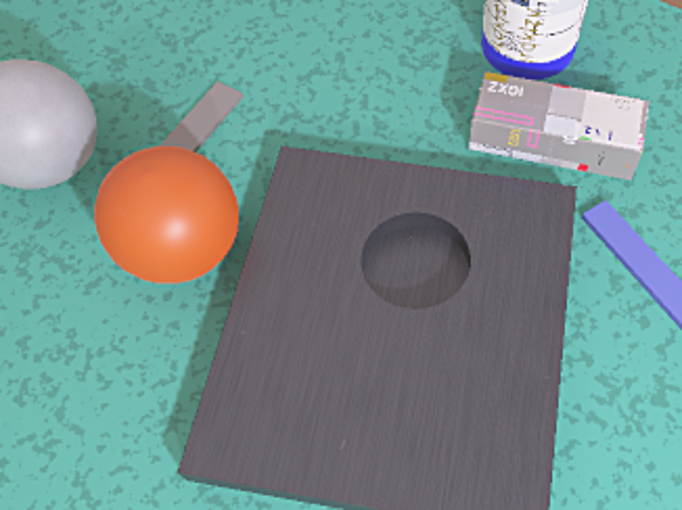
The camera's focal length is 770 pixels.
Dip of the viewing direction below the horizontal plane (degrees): 61
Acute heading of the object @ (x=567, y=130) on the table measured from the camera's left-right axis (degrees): 17
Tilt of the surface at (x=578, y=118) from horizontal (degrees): 0
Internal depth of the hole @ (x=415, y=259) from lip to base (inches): 0.5
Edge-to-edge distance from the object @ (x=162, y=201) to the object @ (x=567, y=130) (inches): 5.1
